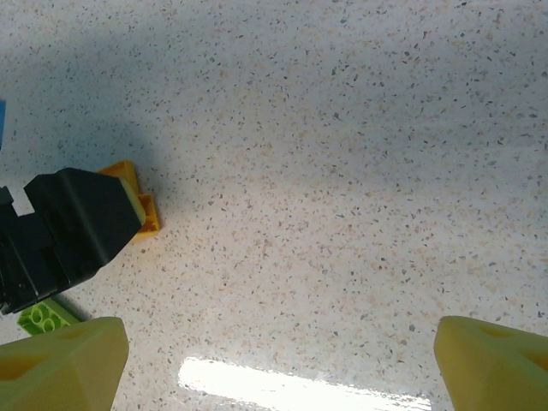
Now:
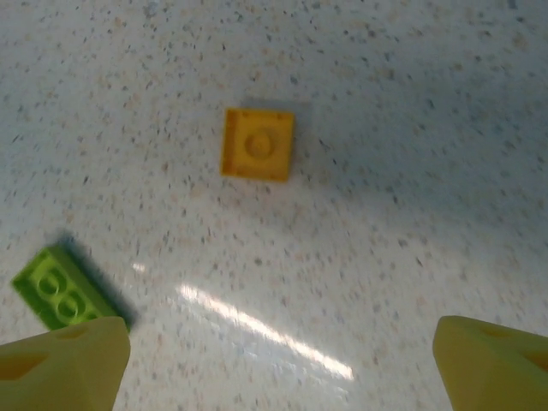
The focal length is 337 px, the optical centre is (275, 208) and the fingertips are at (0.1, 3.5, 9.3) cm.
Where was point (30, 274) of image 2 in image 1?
[29, 313]
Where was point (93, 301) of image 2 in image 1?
[66, 319]
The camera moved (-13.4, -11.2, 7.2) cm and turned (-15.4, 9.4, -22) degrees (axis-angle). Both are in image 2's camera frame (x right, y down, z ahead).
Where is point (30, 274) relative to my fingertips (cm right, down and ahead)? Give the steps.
In image 1: (29, 313)
Lens distortion: small
Corrected for the turn = (29, 313) rotated by (15.4, -9.4, 22) degrees = (-72, 106)
Disparity in y = 106 - 274 = -168 px
Pixels from centre = 106 - 208 = -102 px
Depth = (focal length · move down - pixels from centre · move ahead) / disparity = (337 · (-11.2) - (-102) · 7.2) / (-168) = (-3774.4 - (-734.4)) / (-168) = -3040 / (-168) = 18.1 cm
Right of the camera ≈ -13.4 cm
Down from the camera ≈ 3.6 cm
From the fingertips = (right, down, depth) - fingertips = (-13.4, 3.6, 18.1) - (0.1, 3.5, 9.3) = (-13.5, 0.1, 8.8) cm
If I closed now, would that point be between the fingertips? no
